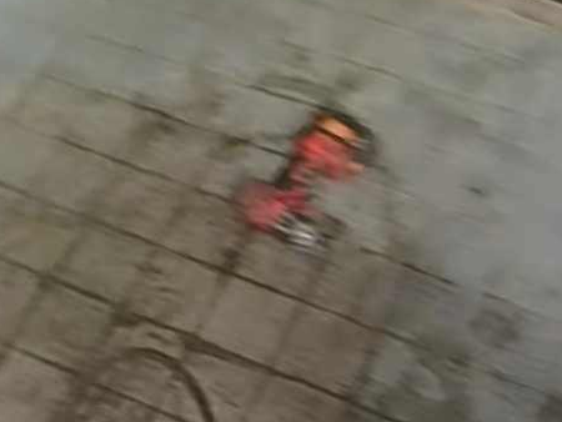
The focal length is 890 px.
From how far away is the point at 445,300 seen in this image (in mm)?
1655

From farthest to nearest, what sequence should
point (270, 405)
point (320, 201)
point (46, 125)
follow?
point (46, 125)
point (320, 201)
point (270, 405)

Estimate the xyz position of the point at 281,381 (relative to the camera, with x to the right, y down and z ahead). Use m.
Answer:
(0.001, 0.294, 1.538)

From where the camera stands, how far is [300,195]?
1.733 metres

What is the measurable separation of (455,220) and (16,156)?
0.912 m

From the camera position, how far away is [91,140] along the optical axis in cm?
188.4

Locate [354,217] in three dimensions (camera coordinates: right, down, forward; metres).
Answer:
(0.139, 0.013, 1.713)

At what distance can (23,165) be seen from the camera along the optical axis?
1.852 metres

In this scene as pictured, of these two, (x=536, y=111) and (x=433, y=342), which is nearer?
(x=433, y=342)

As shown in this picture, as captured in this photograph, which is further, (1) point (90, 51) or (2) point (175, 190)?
(1) point (90, 51)

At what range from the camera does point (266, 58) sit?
2.013 metres

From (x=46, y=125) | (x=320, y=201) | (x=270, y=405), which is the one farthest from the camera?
(x=46, y=125)

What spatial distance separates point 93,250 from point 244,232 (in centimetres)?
29.5

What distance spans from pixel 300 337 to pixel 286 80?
2.038 feet

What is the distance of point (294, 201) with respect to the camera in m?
1.703

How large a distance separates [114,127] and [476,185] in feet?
2.501

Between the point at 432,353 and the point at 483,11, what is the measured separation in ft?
2.870

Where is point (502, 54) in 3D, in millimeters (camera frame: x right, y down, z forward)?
(485, -343, 1990)

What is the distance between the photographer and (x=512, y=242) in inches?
66.11

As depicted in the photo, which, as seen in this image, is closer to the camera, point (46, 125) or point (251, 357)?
point (251, 357)

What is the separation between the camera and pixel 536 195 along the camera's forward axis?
173.4 centimetres

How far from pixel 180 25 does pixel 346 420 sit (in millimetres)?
995

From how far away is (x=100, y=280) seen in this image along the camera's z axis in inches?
65.21
